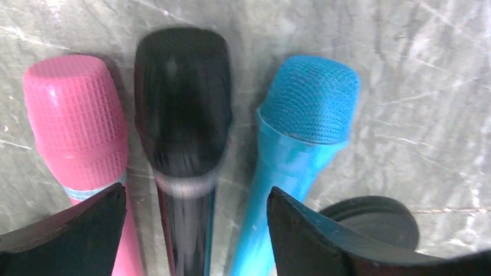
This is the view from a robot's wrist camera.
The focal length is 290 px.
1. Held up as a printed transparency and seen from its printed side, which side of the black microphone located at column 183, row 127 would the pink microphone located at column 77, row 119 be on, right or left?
left
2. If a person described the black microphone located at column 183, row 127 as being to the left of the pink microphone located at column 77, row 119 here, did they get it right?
no
